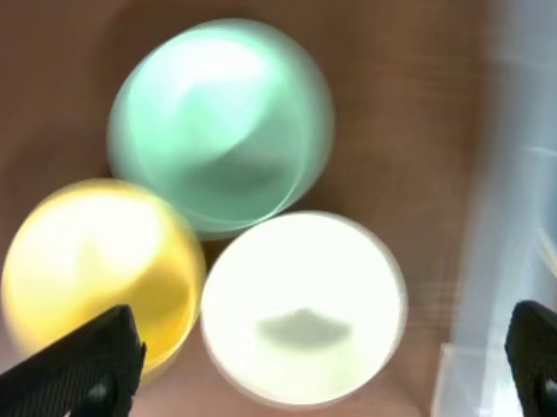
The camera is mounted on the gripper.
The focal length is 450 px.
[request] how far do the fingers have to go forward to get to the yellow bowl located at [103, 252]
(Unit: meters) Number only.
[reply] 0.190
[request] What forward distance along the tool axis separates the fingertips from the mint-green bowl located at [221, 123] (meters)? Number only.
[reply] 0.228
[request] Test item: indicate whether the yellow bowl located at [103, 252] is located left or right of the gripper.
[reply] left
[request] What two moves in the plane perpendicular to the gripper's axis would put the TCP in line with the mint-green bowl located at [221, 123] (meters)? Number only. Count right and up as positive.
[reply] [-0.075, -0.039]
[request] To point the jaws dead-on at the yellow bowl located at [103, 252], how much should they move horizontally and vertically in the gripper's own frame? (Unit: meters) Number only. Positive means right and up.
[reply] [-0.160, -0.123]
